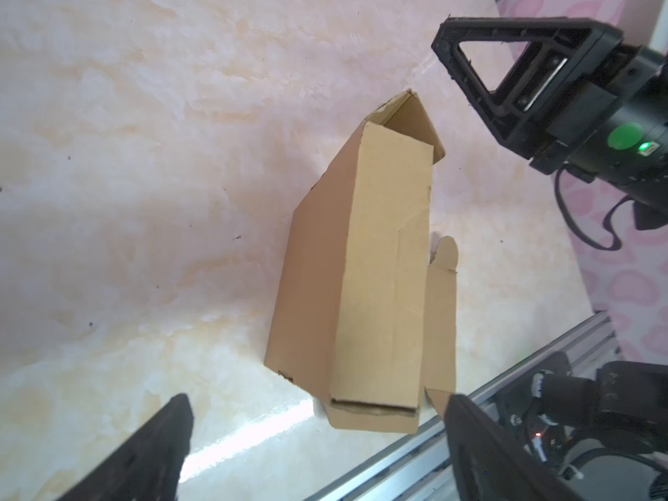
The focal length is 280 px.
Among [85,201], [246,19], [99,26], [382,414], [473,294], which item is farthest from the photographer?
[473,294]

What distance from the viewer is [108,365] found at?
0.203 metres

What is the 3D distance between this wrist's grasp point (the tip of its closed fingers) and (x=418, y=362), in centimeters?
7.2

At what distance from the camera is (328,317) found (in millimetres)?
150

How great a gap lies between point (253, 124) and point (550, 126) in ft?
0.854

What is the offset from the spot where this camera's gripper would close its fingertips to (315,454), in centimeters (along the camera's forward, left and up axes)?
(17.1, 1.3, -13.1)

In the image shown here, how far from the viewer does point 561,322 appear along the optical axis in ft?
1.727

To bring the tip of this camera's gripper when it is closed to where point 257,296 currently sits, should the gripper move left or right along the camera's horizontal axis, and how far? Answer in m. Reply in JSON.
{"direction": "left", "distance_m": 0.070}

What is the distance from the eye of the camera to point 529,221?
0.546 m

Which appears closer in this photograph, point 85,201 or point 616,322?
point 85,201

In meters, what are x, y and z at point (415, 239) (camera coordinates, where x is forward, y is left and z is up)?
(0.164, -0.046, 0.006)

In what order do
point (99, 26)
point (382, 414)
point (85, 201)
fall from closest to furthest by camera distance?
point (382, 414)
point (85, 201)
point (99, 26)

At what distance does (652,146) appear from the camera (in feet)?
0.578

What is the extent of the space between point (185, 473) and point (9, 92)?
0.313m

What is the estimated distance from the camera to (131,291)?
0.219 metres

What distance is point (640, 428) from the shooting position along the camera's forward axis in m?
0.324

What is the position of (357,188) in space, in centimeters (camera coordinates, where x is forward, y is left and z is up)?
(15.8, -1.3, 3.3)

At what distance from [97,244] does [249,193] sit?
134 millimetres

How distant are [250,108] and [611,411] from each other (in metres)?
0.521

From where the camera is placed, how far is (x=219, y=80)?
11.57 inches

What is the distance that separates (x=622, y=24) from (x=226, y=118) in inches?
12.13

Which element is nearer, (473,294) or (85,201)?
(85,201)

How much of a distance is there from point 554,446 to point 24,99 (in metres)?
0.707

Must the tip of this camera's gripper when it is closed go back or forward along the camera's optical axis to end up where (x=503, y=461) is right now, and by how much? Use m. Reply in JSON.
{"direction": "back", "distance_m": 0.026}

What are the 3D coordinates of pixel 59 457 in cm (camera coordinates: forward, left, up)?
(18.1, 18.7, -13.2)

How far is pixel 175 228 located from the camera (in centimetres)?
24.4
